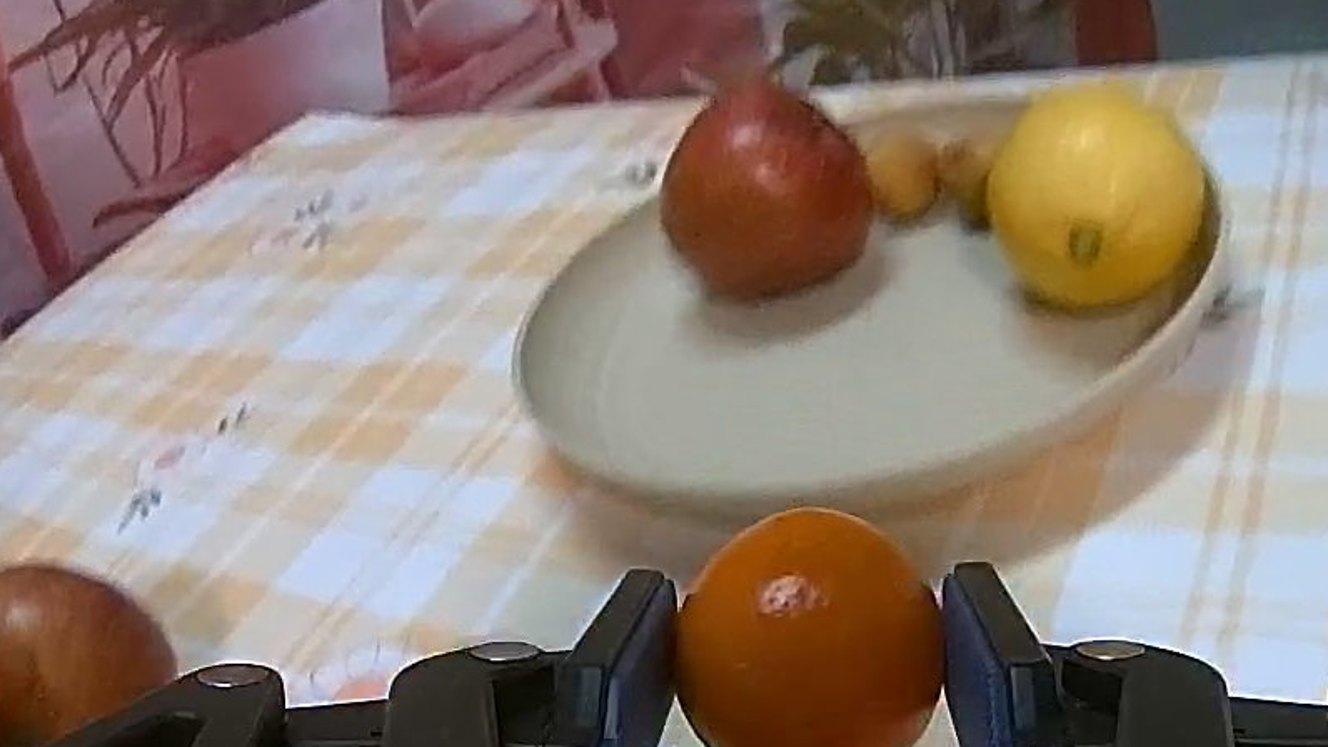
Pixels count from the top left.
- Rotate the picture so its right edge becomes the top. Is the orange at <804, 624> now above or below the lemon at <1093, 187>?
- Below
- A time-of-flight sensor at the camera times light round trips. Which gives the shorter round trip: the orange at <804, 624> or the lemon?
- The orange
- A rangefinder aimed at the orange at <804, 624> accidentally measured the lemon instead. Is the resulting reading for the orange at <804, 624> too low or too high?
- Too high
- After releasing the lemon, which way in the camera image should the wrist move to get to the orange at <804, 624>, right or left?
- Left
- Which has less clearance from the photo's top edge, the lemon or the orange at <804, 624>?
- The lemon
- If you rotated this photo by 180 degrees, would the lemon be the higher of the two, compared with the orange at <804, 624>?
- No
